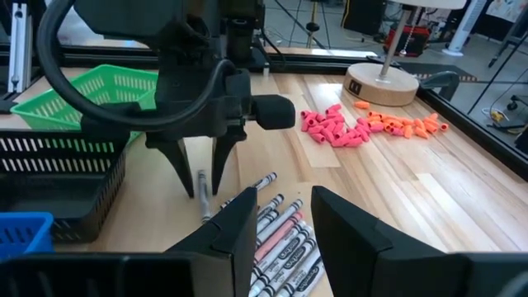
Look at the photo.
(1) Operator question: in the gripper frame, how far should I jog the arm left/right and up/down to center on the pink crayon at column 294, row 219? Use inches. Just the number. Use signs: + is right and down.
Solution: [0.8, 4.1]
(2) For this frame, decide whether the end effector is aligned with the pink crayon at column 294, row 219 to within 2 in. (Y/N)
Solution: N.
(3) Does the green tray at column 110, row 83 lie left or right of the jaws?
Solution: left
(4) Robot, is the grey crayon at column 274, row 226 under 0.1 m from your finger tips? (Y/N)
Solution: N.
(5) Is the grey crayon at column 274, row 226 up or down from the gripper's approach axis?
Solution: down
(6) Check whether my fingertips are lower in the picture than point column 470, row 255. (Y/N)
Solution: N.
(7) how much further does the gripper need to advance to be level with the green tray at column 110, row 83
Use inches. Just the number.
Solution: 13.0
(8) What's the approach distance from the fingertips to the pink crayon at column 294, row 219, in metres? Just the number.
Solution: 0.131
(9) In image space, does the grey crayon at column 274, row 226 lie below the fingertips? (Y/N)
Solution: Y.
